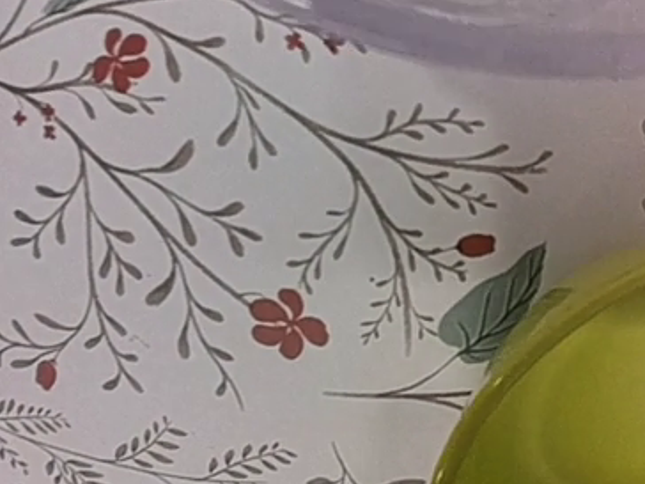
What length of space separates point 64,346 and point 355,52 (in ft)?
0.37

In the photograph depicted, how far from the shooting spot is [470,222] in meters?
0.13

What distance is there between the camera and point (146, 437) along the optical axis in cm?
16.5

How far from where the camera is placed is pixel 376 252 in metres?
0.14

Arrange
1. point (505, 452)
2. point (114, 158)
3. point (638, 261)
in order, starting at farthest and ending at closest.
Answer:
1. point (114, 158)
2. point (505, 452)
3. point (638, 261)

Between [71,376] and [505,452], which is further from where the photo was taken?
[71,376]

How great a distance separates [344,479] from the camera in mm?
156

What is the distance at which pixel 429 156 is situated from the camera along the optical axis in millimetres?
129

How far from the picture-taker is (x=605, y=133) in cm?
12.0

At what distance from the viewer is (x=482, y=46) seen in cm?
12.1

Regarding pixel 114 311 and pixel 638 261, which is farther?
pixel 114 311

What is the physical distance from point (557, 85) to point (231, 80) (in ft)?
0.24

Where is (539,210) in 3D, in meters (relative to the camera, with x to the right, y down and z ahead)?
(0.048, -0.007, 0.127)

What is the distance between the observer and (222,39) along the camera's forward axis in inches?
5.14

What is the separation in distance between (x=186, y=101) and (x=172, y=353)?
65 millimetres

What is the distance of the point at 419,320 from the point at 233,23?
0.08 metres

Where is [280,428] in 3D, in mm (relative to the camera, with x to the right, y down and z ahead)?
(-12, 49, 155)

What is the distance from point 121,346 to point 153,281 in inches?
0.91

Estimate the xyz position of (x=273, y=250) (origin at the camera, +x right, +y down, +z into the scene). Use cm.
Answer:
(-1.1, 0.2, 14.2)

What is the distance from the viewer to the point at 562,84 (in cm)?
11.9

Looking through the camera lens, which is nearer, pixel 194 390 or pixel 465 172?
pixel 465 172

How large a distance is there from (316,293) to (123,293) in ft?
0.17

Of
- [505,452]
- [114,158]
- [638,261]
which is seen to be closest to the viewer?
[638,261]
